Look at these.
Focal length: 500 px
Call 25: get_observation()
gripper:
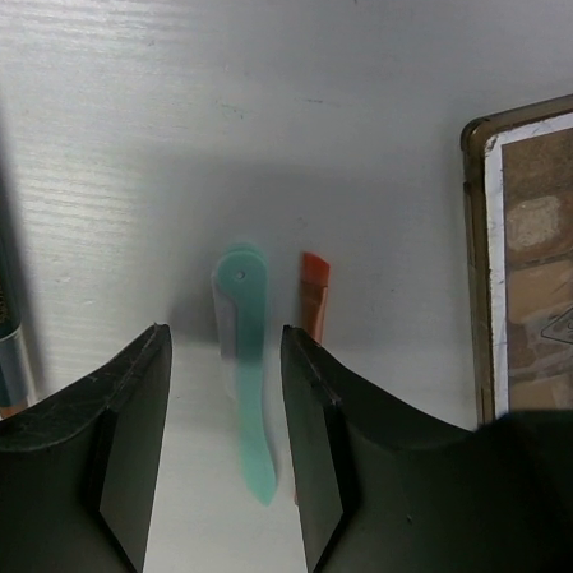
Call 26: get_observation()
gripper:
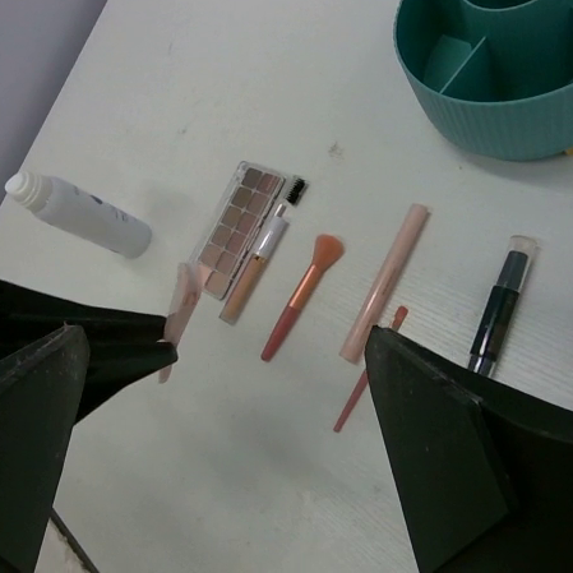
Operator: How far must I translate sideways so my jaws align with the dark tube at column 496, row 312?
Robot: 17.8 cm right
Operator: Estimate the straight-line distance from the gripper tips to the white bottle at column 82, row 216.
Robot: 35.9 cm
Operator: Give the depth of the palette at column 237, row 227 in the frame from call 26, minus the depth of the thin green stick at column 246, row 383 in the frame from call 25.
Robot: 31.1 cm
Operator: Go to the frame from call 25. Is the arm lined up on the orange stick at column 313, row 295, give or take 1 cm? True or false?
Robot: False
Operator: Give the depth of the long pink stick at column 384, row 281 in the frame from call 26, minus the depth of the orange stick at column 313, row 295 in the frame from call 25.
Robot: 22.8 cm
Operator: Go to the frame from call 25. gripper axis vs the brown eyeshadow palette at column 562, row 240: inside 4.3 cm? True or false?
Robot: False
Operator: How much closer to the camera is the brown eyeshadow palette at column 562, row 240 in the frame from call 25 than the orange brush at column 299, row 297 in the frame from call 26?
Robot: 28.0 cm
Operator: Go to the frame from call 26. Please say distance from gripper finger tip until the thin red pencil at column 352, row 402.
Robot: 25.8 cm
